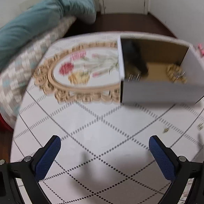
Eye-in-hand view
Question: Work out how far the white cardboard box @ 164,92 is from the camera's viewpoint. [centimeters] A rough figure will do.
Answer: Roughly 15 cm.

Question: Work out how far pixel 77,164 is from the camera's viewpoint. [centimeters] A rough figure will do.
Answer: Roughly 15 cm.

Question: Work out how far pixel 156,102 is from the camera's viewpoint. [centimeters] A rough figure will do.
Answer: Roughly 18 cm.

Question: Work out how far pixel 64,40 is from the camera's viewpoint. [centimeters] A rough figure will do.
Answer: Roughly 34 cm.

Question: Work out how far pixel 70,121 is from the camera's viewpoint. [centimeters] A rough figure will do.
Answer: Roughly 19 cm.

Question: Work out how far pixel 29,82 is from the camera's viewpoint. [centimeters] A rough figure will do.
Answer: Roughly 26 cm.

